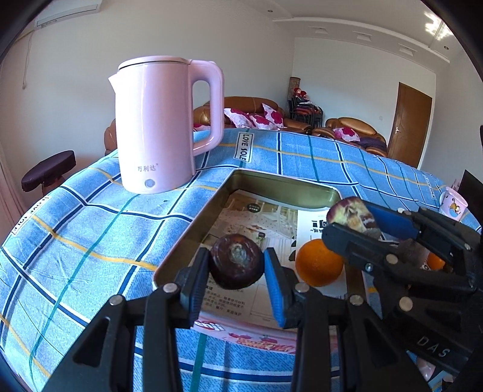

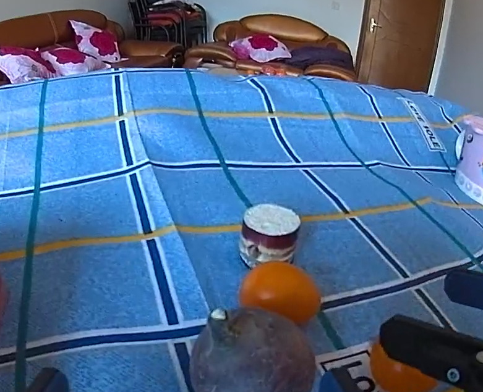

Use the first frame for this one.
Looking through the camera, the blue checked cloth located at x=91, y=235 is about 181 mm away.
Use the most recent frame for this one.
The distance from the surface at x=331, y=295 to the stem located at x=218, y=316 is 115 mm.
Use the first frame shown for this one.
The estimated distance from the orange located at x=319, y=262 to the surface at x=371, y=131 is 4012 mm.
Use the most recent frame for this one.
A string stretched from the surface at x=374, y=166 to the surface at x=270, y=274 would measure 248 mm.
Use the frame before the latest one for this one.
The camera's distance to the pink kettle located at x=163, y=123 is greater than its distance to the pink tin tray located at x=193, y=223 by 83 mm.
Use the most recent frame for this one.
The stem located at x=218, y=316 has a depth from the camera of 113 mm.
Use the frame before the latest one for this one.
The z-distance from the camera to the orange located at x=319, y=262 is 138 mm.
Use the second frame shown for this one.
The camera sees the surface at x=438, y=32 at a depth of 3635 mm.
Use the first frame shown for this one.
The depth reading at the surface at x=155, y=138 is 238 mm.
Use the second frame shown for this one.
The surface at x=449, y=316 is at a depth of 204 mm.
